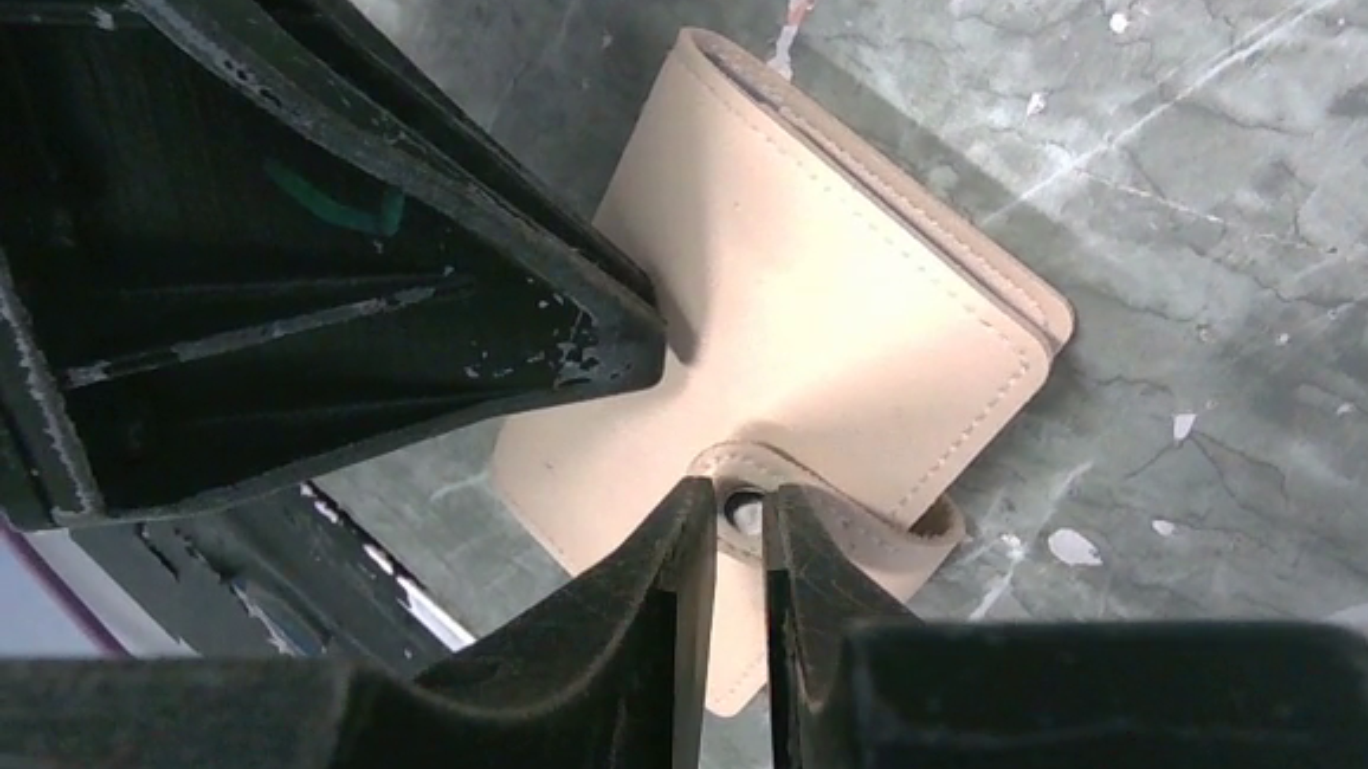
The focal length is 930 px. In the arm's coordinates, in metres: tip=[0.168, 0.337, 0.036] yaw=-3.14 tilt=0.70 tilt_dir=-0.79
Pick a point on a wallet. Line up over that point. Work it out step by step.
Wallet: at (855, 337)
Spot straight below the gripper: (775, 472)
Error right in the image ≈ 0.012 m
Error up in the image ≈ 0.026 m
Image right, in the arm's axes = (cos(yaw), sin(yaw)) = (cos(-3.14), sin(-3.14)) = (-1.000, -0.002)
Image up, in the arm's axes = (-sin(yaw), cos(yaw)) = (0.002, -1.000)
Move = error right × image right + error up × image up = 0.012 × (-1.000, -0.002) + 0.026 × (0.002, -1.000) = (-0.012, -0.026) m
New position = tip + move = (0.168, 0.337) + (-0.012, -0.026) = (0.156, 0.311) m
Distance to move = √((-0.012)² + (-0.026)²) = 0.029 m
Lined up to begin with (within 0.02 m)? 0.029 ≥ 0.02, so no
